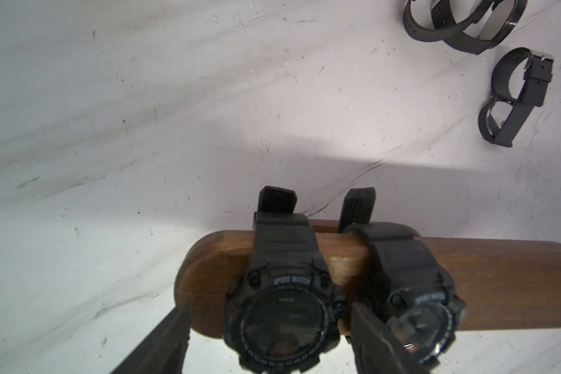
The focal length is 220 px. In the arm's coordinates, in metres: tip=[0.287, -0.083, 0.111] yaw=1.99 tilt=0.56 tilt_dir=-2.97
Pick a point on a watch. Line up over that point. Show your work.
Watch: at (283, 320)
Where the gripper would land: (273, 316)
Error right in the picture ≈ 0.003 m
Error up in the picture ≈ 0.002 m
Picture right, in the arm's axes = (cos(yaw), sin(yaw)) = (cos(1.99), sin(1.99)) = (-0.407, 0.913)
Picture up, in the arm's axes = (-sin(yaw), cos(yaw)) = (-0.913, -0.407)
Move = error right · picture right + error up · picture up = 0.003 · (-0.407, 0.913) + 0.002 · (-0.913, -0.407) = (-0.003, 0.002) m
Target = tip + move = (0.287, -0.083) + (-0.003, 0.002) = (0.284, -0.081) m
Length of the move = √((-0.003)² + 0.002²) = 0.004 m
Lined up already (within 0.02 m)? 0.004 < 0.02, so yes
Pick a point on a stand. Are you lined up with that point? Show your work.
Stand: at (506, 287)
Where the gripper would land: (273, 316)
Error right in the picture ≈ 0.133 m
Error up in the picture ≈ 0.002 m
Picture right, in the arm's axes = (cos(yaw), sin(yaw)) = (cos(1.99), sin(1.99)) = (-0.407, 0.913)
Picture up, in the arm's axes = (-sin(yaw), cos(yaw)) = (-0.913, -0.407)
Move = error right · picture right + error up · picture up = 0.133 · (-0.407, 0.913) + 0.002 · (-0.913, -0.407) = (-0.056, 0.121) m
Target = tip + move = (0.287, -0.083) + (-0.056, 0.121) = (0.231, 0.038) m
Length of the move = √((-0.056)² + 0.121²) = 0.133 m
Lined up (within 0.02 m)? 0.133 ≥ 0.02, so no
